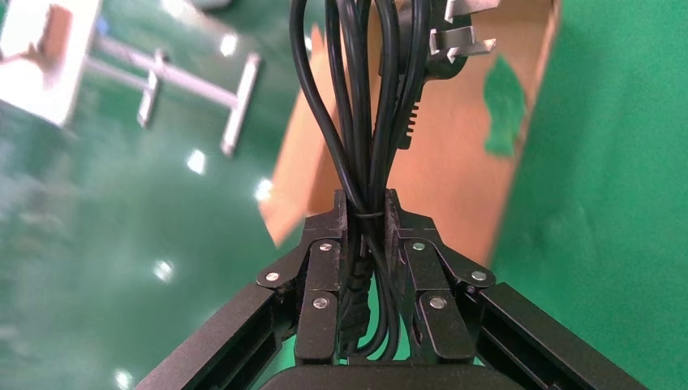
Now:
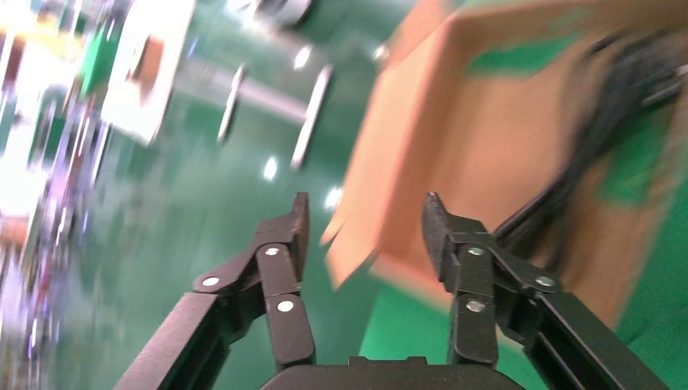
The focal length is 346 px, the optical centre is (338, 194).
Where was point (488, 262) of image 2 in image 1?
on the gripper
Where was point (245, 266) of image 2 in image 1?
on the gripper
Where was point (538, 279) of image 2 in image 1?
on the gripper
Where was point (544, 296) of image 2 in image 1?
on the gripper
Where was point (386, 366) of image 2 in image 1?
on the gripper
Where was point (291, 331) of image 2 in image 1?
on the gripper
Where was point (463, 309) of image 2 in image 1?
on the gripper
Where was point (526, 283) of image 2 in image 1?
on the gripper
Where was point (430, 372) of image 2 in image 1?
on the gripper
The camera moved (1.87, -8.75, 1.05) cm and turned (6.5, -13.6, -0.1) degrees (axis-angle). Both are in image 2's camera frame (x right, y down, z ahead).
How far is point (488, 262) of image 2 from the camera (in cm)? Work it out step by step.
Match in image 1: it moves with the camera, so can't triangulate
Estimated depth ~ 11.3 cm
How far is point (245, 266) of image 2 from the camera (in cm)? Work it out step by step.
Match in image 1: it moves with the camera, so can't triangulate
Estimated depth ~ 11.2 cm
